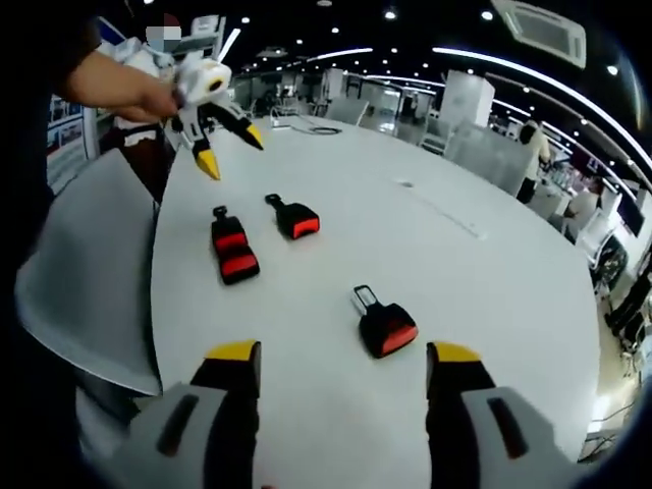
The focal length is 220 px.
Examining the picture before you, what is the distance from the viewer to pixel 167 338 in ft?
0.576

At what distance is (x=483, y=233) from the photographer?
1.317 feet

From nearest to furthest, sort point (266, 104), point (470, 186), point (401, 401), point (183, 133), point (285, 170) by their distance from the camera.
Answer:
point (401, 401)
point (183, 133)
point (285, 170)
point (470, 186)
point (266, 104)

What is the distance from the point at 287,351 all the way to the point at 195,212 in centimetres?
33.9

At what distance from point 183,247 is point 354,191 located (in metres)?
0.368

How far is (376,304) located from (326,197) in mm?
279

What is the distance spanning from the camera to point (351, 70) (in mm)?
4935

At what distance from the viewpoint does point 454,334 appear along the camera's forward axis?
21.7 cm

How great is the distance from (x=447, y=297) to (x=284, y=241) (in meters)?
0.249

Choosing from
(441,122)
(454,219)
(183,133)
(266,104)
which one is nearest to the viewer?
(183,133)

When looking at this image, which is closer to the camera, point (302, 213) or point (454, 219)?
point (302, 213)

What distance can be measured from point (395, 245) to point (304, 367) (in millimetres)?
233

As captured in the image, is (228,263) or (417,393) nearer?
(417,393)

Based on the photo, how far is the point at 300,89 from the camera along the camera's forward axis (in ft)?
15.848

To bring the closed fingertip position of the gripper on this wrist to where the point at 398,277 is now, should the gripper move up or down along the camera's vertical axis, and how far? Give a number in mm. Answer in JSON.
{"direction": "up", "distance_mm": 24}

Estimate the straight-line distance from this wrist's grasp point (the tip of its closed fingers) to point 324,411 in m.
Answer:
0.085

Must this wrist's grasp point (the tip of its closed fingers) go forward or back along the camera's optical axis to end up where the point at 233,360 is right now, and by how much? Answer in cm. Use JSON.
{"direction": "back", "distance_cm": 4.4}

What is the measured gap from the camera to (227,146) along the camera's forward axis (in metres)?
0.771

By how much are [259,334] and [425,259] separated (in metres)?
0.260

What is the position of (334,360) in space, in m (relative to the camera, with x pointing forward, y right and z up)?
(0.192, 0.001, -0.107)

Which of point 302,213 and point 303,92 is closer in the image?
point 302,213

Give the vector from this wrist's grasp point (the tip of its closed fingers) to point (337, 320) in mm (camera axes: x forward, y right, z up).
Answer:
(102, 1, -15)

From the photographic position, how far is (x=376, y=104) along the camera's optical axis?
491.3cm

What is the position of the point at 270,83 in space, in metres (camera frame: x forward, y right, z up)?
(4.417, -1.724, 4.586)

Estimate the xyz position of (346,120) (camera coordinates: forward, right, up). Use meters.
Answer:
(1.487, 0.107, 1.025)

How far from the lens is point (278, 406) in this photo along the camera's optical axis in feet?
0.491

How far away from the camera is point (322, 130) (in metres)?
1.069
